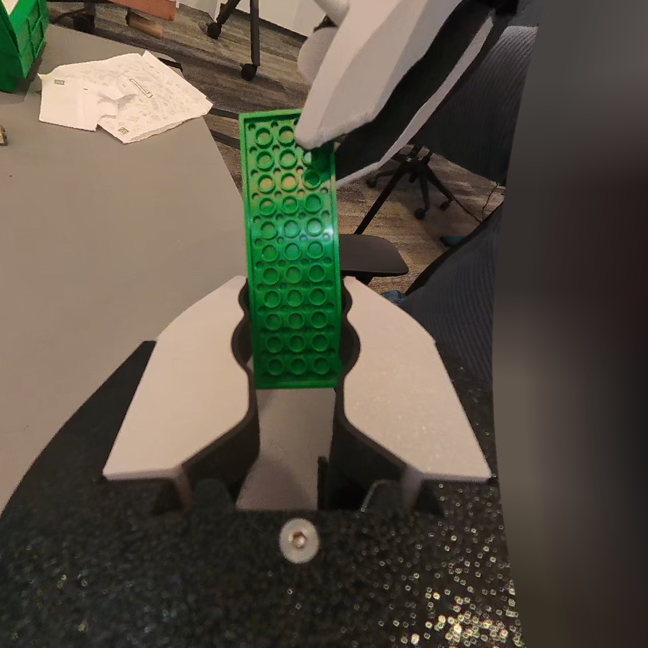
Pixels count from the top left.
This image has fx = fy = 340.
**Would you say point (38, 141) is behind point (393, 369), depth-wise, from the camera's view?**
Yes.

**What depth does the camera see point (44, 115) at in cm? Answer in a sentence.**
I'd estimate 38.9 centimetres.

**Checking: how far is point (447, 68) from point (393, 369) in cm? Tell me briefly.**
approx 11.2 centimetres

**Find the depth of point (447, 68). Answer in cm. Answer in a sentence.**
Point (447, 68) sits about 12.1 centimetres away.

